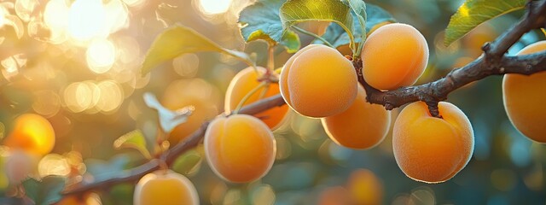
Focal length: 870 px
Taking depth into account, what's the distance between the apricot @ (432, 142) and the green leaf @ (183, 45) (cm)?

20.3

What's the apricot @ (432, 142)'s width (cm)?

4.5

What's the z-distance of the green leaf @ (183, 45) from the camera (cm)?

60.3

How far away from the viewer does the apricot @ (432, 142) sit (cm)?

48.0

